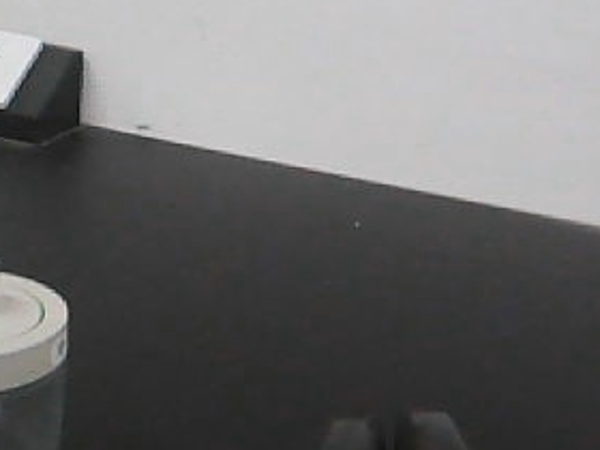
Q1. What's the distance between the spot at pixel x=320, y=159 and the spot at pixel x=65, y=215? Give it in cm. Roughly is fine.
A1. 27 centimeters

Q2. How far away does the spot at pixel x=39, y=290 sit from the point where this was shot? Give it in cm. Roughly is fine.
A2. 46 centimeters

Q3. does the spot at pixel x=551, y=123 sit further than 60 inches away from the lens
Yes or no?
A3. no

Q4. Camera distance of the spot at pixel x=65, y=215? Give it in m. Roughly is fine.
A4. 0.77 meters

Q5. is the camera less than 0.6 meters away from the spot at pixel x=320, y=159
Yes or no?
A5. no

